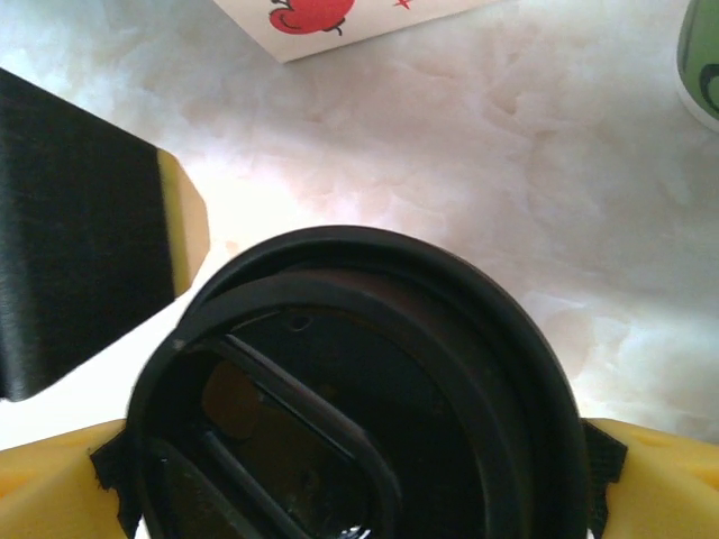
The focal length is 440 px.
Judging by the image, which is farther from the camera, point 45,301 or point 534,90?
point 534,90

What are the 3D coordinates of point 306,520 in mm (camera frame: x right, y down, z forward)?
(-10, 45, 81)

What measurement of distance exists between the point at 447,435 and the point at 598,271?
0.403 ft

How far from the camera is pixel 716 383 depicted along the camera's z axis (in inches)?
5.94

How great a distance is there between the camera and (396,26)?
191mm

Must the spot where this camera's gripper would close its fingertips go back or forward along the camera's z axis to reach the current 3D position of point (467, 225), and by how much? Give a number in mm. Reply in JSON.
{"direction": "forward", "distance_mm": 89}

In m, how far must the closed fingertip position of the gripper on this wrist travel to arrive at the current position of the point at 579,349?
0.111

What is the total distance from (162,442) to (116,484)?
1.1cm

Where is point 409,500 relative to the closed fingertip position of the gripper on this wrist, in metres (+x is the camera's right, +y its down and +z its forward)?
(0.008, 0.003, -0.019)

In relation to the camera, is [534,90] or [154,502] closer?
[154,502]

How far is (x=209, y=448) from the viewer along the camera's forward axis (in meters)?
0.086

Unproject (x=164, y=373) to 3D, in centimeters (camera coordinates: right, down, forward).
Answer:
(-3.6, 1.8, 8.2)

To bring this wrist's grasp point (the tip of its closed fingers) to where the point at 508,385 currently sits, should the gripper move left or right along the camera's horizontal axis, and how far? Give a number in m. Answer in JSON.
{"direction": "right", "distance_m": 0.025}

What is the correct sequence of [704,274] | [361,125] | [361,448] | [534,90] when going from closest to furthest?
[361,448], [704,274], [534,90], [361,125]

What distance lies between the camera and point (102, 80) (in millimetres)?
262

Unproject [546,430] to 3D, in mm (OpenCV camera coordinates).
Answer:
(33, 28, 77)

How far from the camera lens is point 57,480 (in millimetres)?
67

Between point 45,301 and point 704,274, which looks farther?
point 704,274

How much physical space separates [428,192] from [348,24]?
0.262 feet

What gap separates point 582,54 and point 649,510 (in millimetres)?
162

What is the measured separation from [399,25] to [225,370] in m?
0.169

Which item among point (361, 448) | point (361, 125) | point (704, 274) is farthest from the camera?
point (361, 125)

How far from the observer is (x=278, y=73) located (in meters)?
0.217

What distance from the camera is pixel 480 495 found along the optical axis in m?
0.069

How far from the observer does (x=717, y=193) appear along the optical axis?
0.152 m

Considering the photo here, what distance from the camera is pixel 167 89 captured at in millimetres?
243

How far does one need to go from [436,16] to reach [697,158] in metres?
0.115
